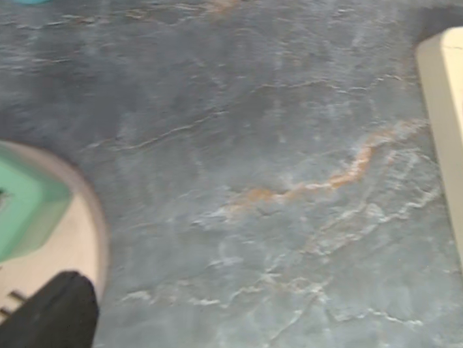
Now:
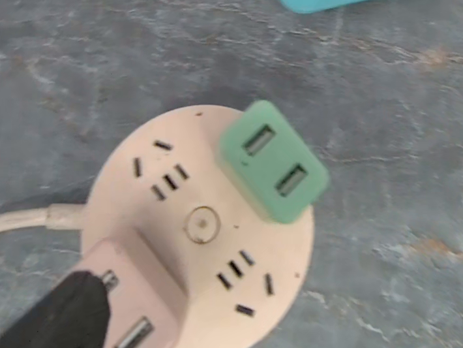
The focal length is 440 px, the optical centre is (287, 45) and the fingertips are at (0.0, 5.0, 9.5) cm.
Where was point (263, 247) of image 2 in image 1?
[37, 277]
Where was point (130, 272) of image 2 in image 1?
out of view
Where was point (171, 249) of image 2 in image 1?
out of view
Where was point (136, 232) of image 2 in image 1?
out of view
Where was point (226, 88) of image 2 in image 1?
out of view
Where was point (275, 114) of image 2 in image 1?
out of view
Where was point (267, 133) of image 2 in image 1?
out of view
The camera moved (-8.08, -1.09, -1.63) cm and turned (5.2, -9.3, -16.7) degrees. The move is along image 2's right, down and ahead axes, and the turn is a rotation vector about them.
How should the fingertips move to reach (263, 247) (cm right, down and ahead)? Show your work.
In image 1: (37, 277)
Lens distortion: small
Corrected for the turn = (37, 277) rotated by (-5.2, 9.3, 16.7) degrees = (58, 237)
Disparity in x = 58 - 263 = -205 px
Pixels from centre = 58 - 287 = -229 px
Depth = (focal length * move right - pixels from centre * move ahead) / disparity = (440 * (-8.08) - (-229) * (-1.63)) / (-205) = (-3555.2 - 373.27) / (-205) = -3928.47 / (-205) = 19.2 cm
Right of the camera: about -1.1 cm
Down from the camera: about 8.2 cm
From the fingertips = (right, down, depth) - fingertips = (-1.1, 8.2, 19.2) - (0.0, 5.0, 9.5) = (-1.1, 3.2, 9.7) cm
If I closed now, would that point be between the fingertips? no
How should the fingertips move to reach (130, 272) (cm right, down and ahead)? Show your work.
In image 1: out of view, so can't triangulate
Depth by eye: about 14.6 cm
Right of the camera: about -5.2 cm
Down from the camera: about 7.1 cm
From the fingertips = (right, down, depth) - fingertips = (-5.2, 7.1, 14.6) - (0.0, 5.0, 9.5) = (-5.2, 2.1, 5.1) cm
If I closed now, would that point be between the fingertips? no
